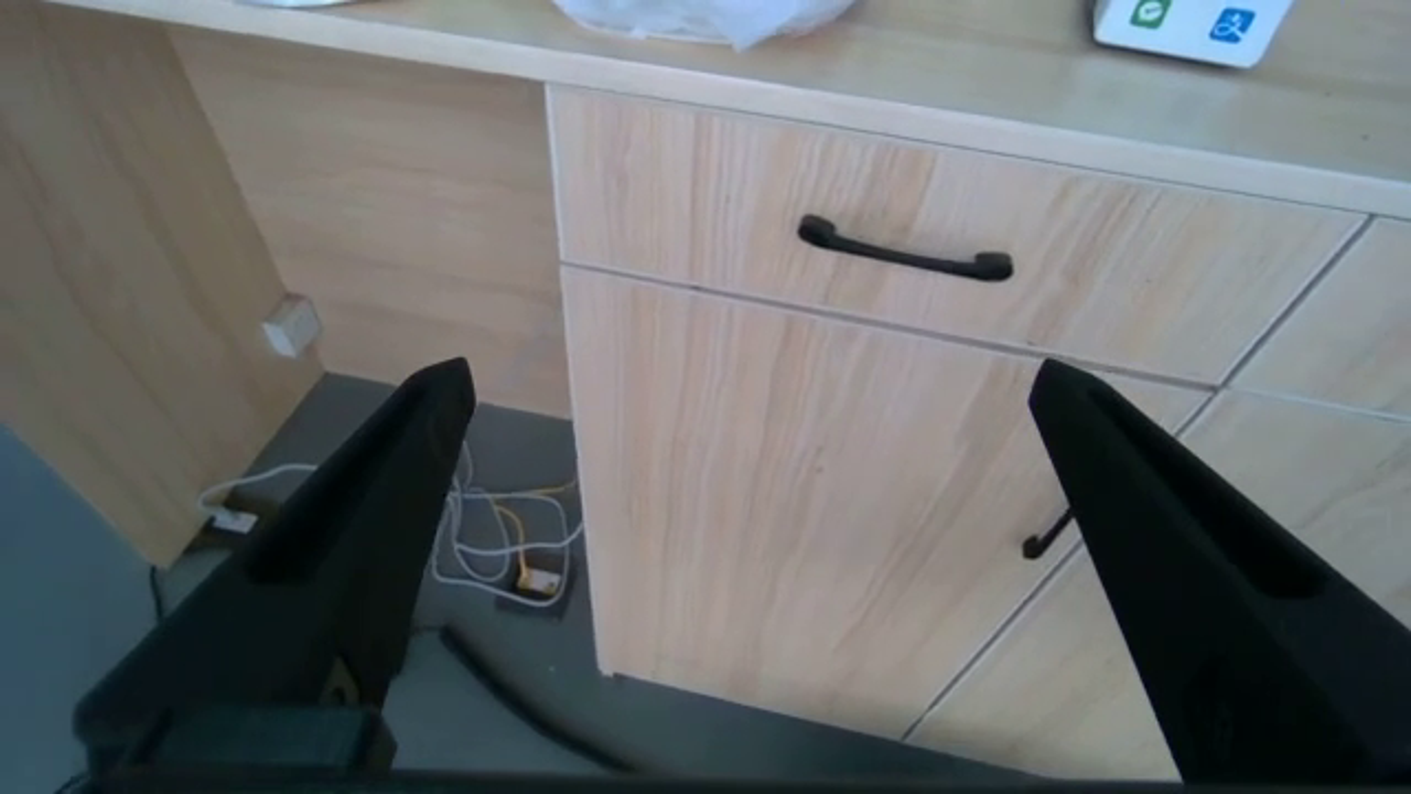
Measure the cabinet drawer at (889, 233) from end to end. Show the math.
True size ≈ 41.8 cm
Edges: (555, 179), (1291, 299)
Size in the image = √((1291 - 555)² + (299 - 179)²) = 746 px
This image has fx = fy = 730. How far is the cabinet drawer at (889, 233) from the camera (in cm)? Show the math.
Depth = focal length × true size / size in the image = 730 × 41.8 / 746 = 40.9 cm
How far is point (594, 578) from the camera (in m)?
0.811
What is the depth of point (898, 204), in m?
0.402
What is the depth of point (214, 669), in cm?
7.0
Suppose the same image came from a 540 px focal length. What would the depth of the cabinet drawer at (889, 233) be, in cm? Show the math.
Depth = focal length × true size / size in the image = 540 × 41.8 / 746 = 30.3 cm
